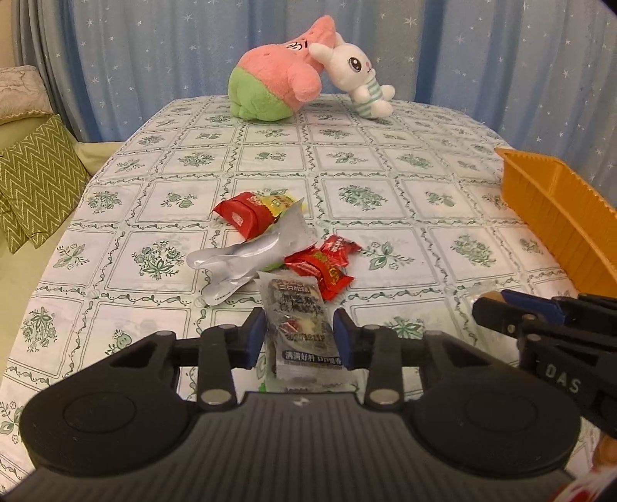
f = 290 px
| farthest of the grey snack packet near column 300, row 320 and the spot at pixel column 456, row 428 | the grey snack packet near column 300, row 320 |
| farthest of the spot at pixel column 127, row 111 and the spot at pixel column 327, row 54 | the spot at pixel column 127, row 111 |
| farthest of the spot at pixel column 329, row 188 and the spot at pixel column 418, row 163 | the spot at pixel column 418, row 163 |
| farthest of the spot at pixel column 161, row 165 and the spot at pixel column 329, row 292 | the spot at pixel column 161, row 165 |
| real distance the grey snack packet near column 300, row 320 to the spot at pixel column 329, row 292 | 7 cm |
| measured distance the spot at pixel column 161, row 165 to the spot at pixel column 456, row 428 | 39 cm |
